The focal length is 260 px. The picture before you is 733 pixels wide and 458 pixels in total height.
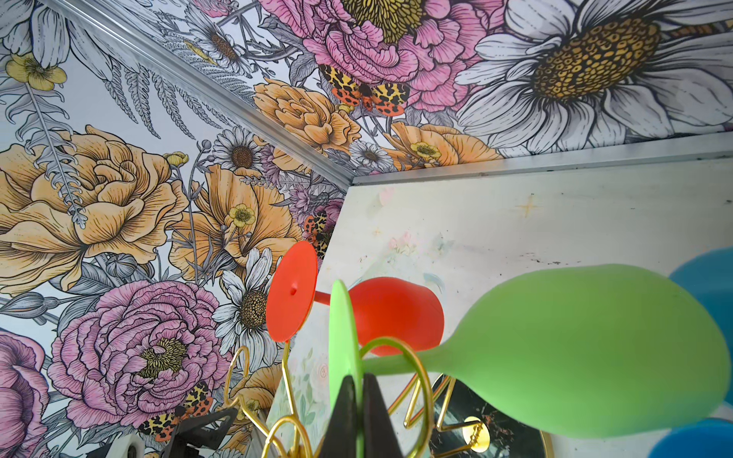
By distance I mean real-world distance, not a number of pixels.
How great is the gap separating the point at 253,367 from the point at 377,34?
0.806 metres

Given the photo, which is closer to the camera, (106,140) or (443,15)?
(443,15)

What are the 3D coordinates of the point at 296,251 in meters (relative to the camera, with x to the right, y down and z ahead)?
(-0.053, 0.008, 0.217)

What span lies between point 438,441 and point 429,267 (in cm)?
24.9

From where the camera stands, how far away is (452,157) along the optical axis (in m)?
0.525

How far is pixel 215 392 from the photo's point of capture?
706mm

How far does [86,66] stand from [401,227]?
689mm

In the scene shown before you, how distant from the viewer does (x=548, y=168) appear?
1.280ft

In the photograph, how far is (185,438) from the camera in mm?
368

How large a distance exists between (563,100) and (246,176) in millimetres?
666

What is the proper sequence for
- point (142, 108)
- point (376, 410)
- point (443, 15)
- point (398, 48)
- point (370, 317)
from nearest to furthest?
1. point (376, 410)
2. point (370, 317)
3. point (443, 15)
4. point (398, 48)
5. point (142, 108)

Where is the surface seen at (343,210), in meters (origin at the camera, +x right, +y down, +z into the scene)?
(-0.049, -0.092, 0.792)

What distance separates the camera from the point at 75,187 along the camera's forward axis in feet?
1.660

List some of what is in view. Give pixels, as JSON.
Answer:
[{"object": "green wine glass", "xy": [575, 357]}]

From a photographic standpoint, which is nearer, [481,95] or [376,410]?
[376,410]

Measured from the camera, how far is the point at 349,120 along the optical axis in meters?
0.541

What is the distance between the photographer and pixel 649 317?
4.31 inches

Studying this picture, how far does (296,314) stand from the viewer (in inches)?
7.26
